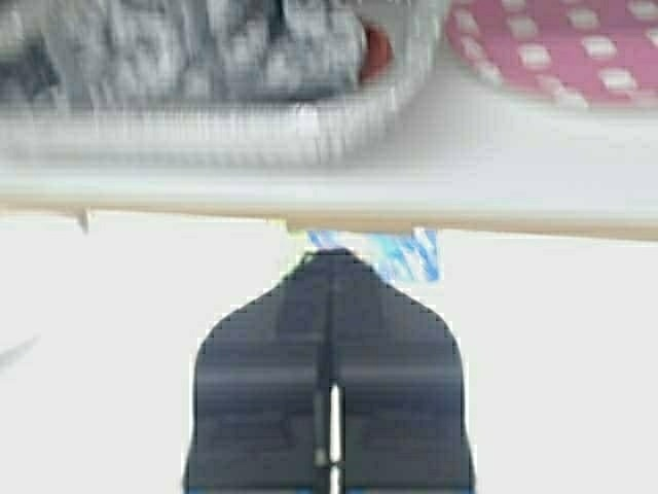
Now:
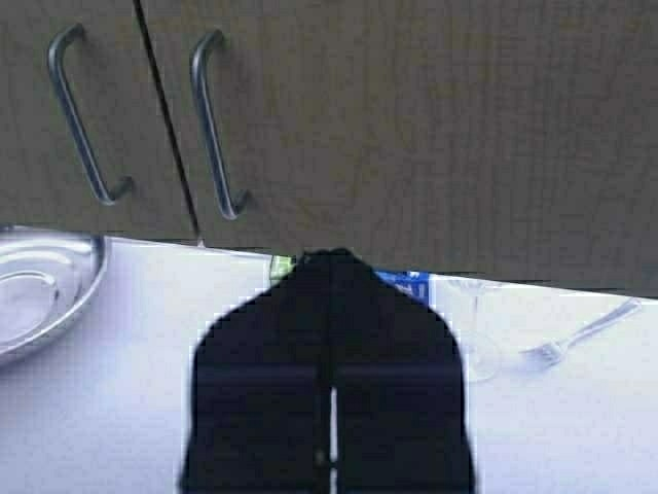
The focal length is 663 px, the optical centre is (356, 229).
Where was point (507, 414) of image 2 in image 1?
[522, 386]
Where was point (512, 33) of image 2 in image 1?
out of view
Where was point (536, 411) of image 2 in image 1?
[554, 381]
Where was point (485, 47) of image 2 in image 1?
out of view
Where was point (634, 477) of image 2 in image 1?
out of view
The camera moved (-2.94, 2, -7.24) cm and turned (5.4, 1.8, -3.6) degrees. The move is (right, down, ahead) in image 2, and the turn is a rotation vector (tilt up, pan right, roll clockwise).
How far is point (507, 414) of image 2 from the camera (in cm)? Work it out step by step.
Match in image 1: (522, 386)
Lens distortion: small
Without the rotation = (522, 386) rotated by (-5.4, -1.8, 3.6) degrees = (492, 462)
Shift in y = 462 - 414 = 48 px
Pixels from centre = 462 - 229 = 233 px
Depth = (focal length * move down - pixels from centre * move ahead) / shift = (663 * 2 - 233 * (-7.24)) / 48 = (1326 - (-1686.92)) / 48 = 3012.92 / 48 = 62.8 cm
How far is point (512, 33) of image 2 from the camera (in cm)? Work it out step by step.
Match in image 1: out of view, so can't triangulate
Estimated depth ≈ 27.4 cm
